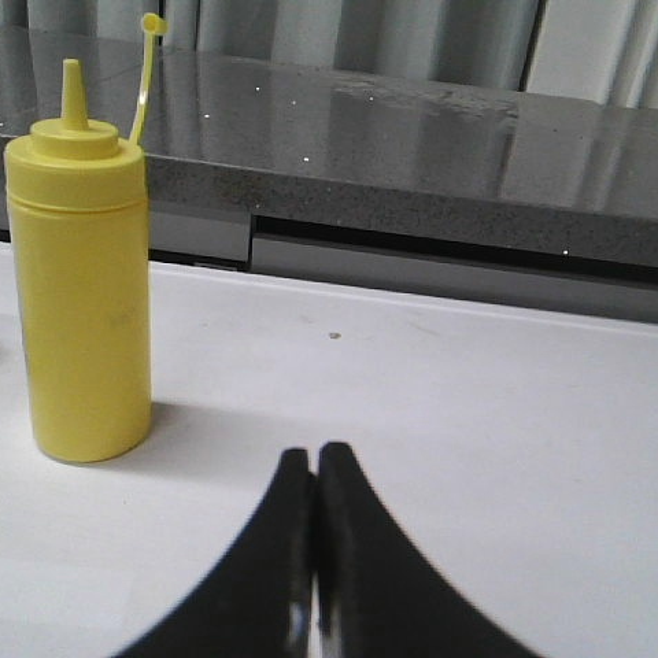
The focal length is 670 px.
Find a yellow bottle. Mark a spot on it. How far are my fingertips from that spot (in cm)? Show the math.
Where the fingertips would meet: pixel (332, 498), depth ≈ 11.7 cm
Yellow bottle: pixel (77, 198), depth ≈ 29.3 cm
Forward = object depth − fingertip depth = 29.3 − 11.7 = 17.6 cm
Right of the fingertips ≈ -10.6 cm
Down from the fingertips ≈ -8.2 cm
Distance = √(forward² + right² + down²) = √(17.6² + (-10.6)² + (-8.2)²) = 22.1 cm
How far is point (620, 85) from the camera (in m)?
1.064
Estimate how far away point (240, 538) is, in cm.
8.4
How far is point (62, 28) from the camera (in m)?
1.113
